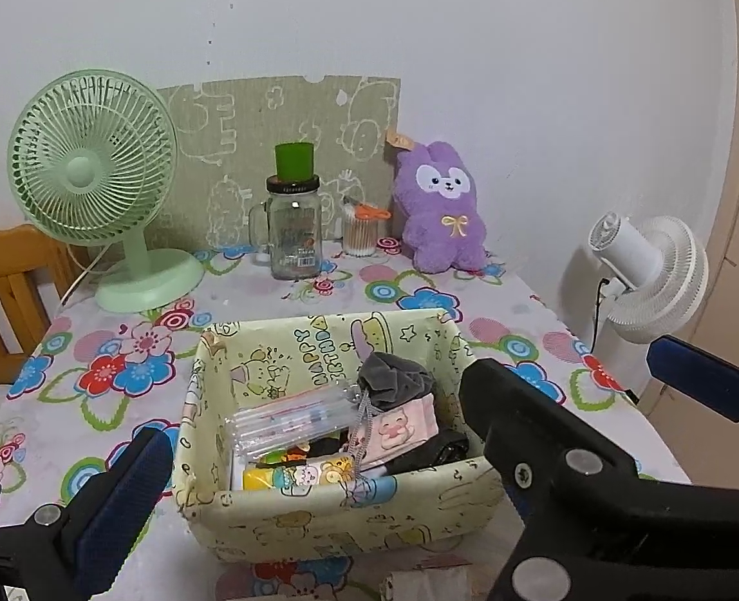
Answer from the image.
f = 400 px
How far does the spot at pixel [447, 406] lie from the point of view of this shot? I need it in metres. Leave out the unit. 0.294
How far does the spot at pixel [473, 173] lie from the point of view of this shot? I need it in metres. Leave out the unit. 0.693
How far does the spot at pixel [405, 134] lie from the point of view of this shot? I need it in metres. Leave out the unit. 0.629
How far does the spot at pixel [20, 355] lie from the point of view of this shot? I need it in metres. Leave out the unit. 0.606
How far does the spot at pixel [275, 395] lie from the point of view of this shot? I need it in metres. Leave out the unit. 0.323
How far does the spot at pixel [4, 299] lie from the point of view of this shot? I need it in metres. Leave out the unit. 0.531
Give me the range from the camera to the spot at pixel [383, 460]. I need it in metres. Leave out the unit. 0.269
